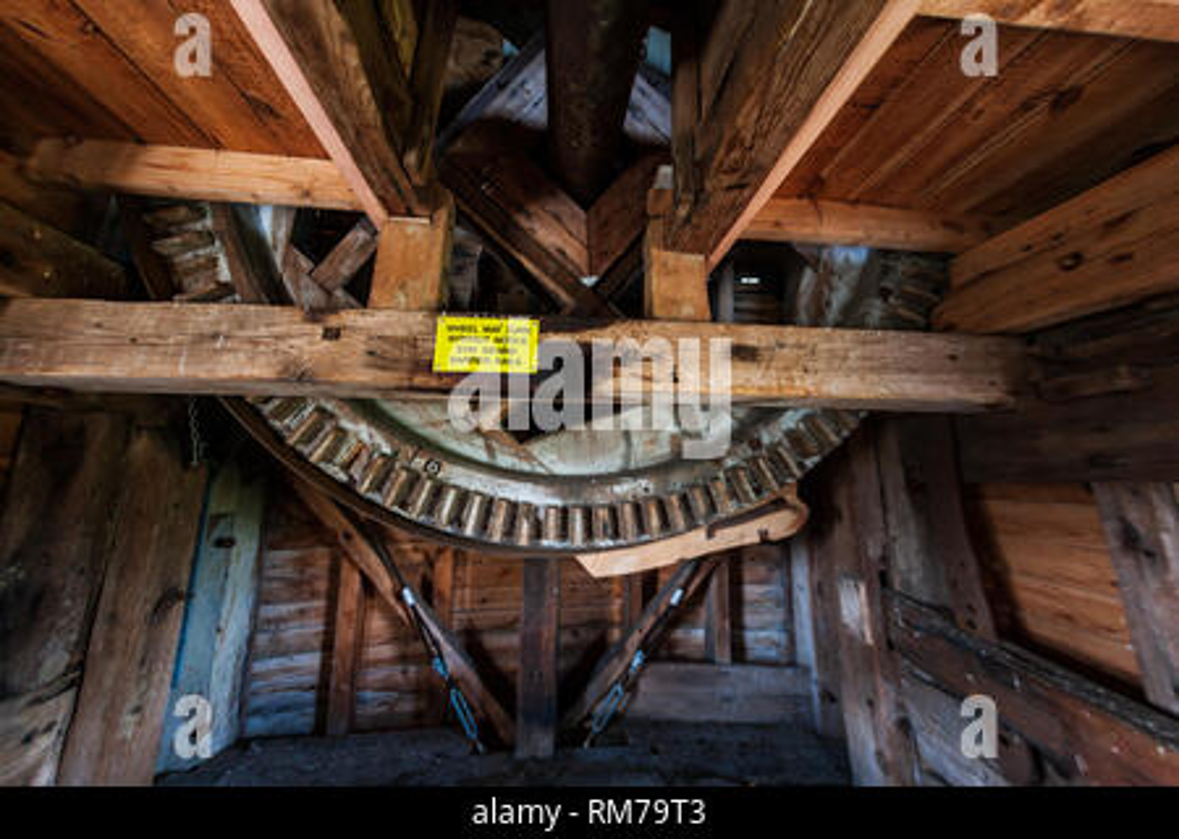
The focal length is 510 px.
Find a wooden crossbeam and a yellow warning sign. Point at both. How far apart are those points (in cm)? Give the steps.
Wooden crossbeam: pixel (192, 174), depth ≈ 155.6 cm
Yellow warning sign: pixel (486, 344), depth ≈ 140.4 cm
Difference in the image plane ≈ 107.3 cm
Depth difference = 155.6 - 140.4 = 15.2 cm
Total distance = sqrt(difference in the image plane^2 + depth difference^2) = sqrt(107.3^2 + 15.2^2) = 108.4 cm
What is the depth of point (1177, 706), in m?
1.41
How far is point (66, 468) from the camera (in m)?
1.87
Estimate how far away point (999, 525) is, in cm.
191.1
